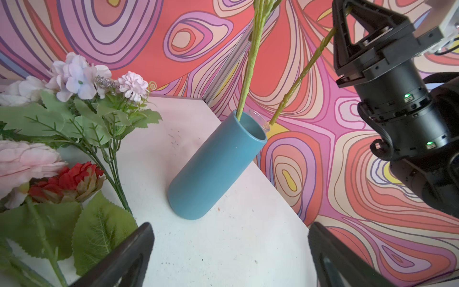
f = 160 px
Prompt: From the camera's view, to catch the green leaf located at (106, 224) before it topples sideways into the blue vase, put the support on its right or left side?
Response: right

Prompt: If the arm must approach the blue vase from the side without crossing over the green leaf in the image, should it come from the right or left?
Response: right

